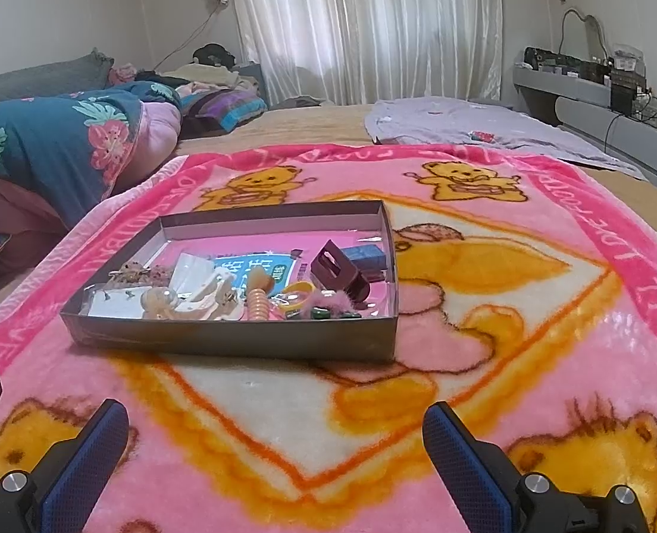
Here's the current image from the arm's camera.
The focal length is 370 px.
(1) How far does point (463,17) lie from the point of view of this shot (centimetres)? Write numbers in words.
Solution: two hundred seventeen centimetres
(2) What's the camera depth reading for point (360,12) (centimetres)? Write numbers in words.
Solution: two hundred twenty-one centimetres
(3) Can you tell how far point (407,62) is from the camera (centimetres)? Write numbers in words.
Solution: two hundred forty-two centimetres
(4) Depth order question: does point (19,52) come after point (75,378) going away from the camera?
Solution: yes
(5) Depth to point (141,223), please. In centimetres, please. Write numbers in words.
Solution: fifty-five centimetres
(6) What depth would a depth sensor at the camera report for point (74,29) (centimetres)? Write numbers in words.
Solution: one hundred fifty-one centimetres
